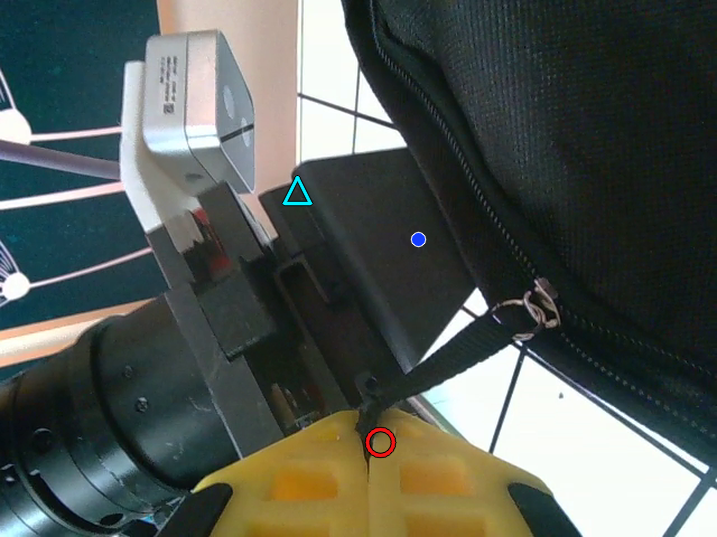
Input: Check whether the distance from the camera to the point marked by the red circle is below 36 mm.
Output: no
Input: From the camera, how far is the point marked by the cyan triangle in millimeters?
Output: The camera is separated from the point marked by the cyan triangle by 118 mm.
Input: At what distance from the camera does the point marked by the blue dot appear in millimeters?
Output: Measured from the camera, the point marked by the blue dot is 117 mm away.
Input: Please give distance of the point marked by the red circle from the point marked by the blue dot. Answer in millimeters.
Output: The Euclidean distance from the point marked by the red circle to the point marked by the blue dot measures 58 mm.
